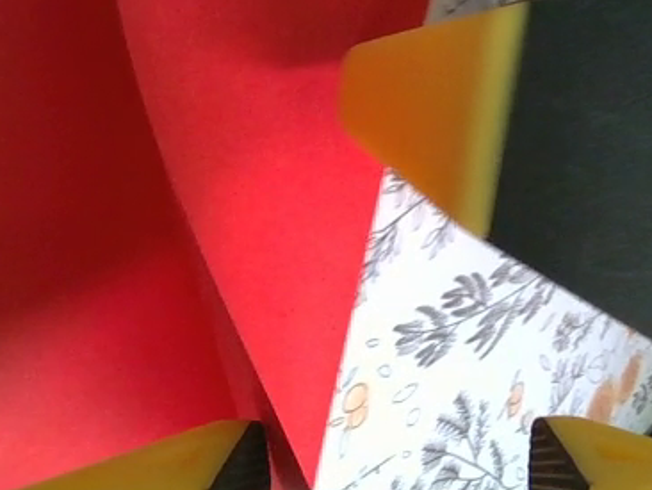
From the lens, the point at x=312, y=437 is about 17 centimetres away.
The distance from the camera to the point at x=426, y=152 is 11 centimetres.
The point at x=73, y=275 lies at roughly 11 centimetres from the camera.
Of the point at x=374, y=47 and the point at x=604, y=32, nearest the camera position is the point at x=604, y=32.
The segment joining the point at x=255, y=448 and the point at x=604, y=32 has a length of 7 centimetres.
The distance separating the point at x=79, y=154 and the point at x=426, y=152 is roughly 5 centimetres.
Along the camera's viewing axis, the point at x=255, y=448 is 9 centimetres out.
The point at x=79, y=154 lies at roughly 11 centimetres from the camera.
